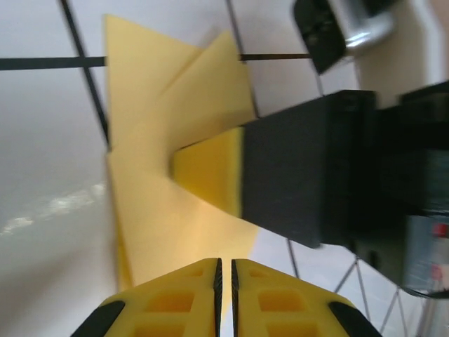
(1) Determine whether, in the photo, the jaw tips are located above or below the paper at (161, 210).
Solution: The jaw tips appear below the paper at (161, 210) in the photo.
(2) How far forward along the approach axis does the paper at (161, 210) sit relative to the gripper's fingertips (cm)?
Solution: Measured along the approach axis, the fingertips are short of the paper at (161, 210) by 3.6cm.
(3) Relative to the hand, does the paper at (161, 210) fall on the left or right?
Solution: To reach the paper at (161, 210), the hand has to go left.
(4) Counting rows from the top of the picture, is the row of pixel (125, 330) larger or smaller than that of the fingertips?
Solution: The row number is larger for pixel (125, 330).
